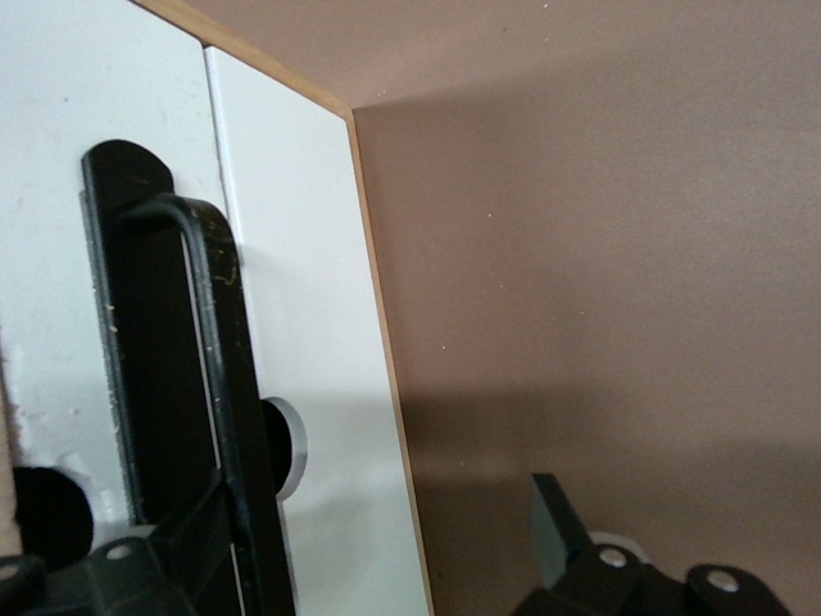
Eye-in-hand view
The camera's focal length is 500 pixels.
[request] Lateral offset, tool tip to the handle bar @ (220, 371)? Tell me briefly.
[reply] 4.1 centimetres left.
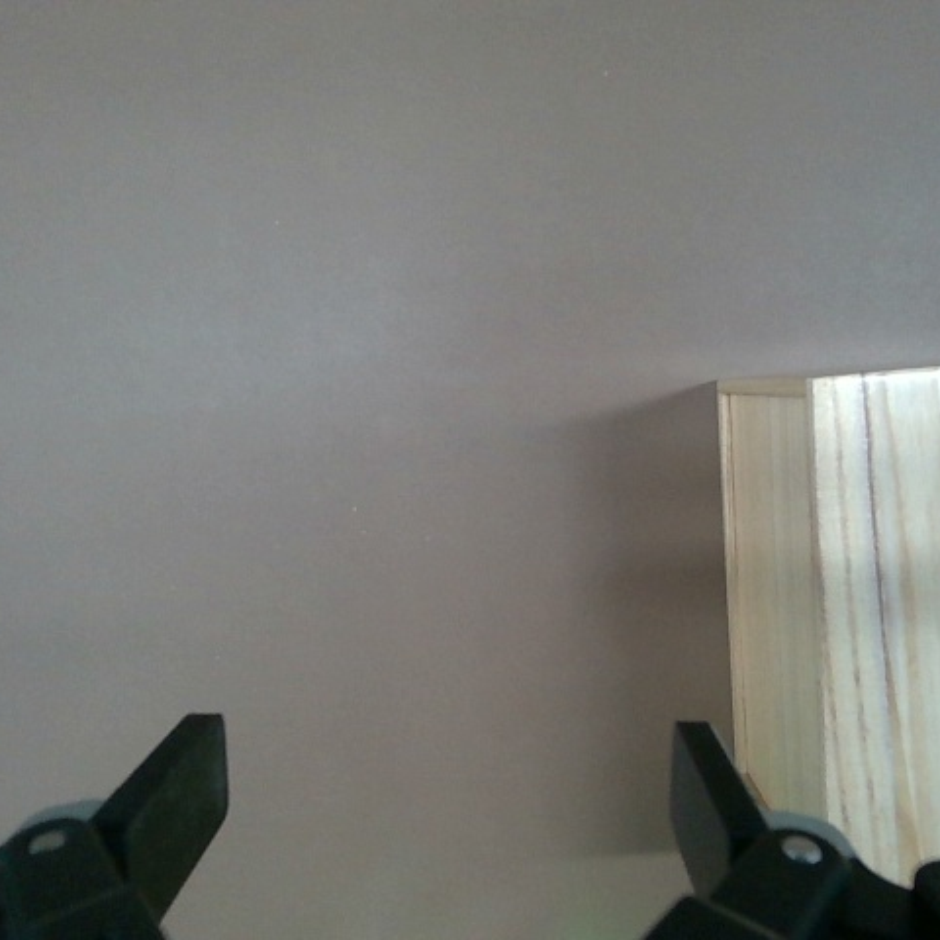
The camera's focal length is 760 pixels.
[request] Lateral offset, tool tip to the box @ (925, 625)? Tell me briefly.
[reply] 25.2 centimetres right.
